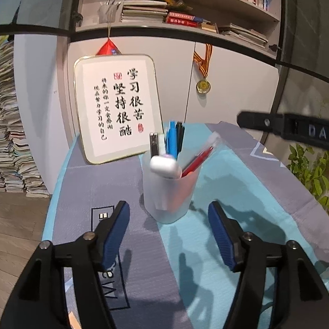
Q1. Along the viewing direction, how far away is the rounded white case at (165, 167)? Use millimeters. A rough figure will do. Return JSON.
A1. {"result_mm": 144}

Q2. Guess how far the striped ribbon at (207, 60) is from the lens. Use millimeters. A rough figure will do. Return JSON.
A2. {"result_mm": 568}

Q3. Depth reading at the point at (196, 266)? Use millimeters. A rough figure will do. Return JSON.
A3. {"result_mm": 180}

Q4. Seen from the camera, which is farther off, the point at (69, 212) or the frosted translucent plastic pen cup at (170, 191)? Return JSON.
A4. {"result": "point at (69, 212)"}

